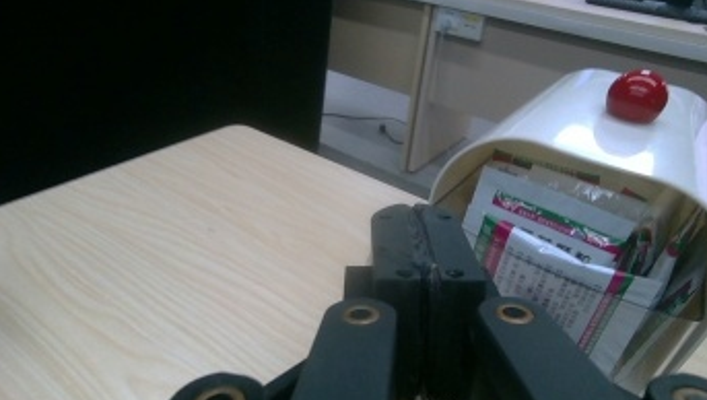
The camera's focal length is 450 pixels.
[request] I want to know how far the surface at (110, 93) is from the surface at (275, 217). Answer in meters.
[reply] In the real scene, the surface at (110, 93) and the surface at (275, 217) are separated by 0.764 meters, point to point.
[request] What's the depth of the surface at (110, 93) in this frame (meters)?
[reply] The estimated depth of the surface at (110, 93) from the camera is 1.032 meters.
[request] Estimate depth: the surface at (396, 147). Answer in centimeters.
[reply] The camera sees the surface at (396, 147) at a depth of 209.0 centimeters.
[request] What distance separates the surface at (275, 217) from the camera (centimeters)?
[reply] Measured from the camera, the surface at (275, 217) is 48.3 centimeters away.
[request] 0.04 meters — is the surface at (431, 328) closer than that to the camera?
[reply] Nope
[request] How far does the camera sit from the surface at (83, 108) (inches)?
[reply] From the lens, the surface at (83, 108) is about 39.4 inches away.
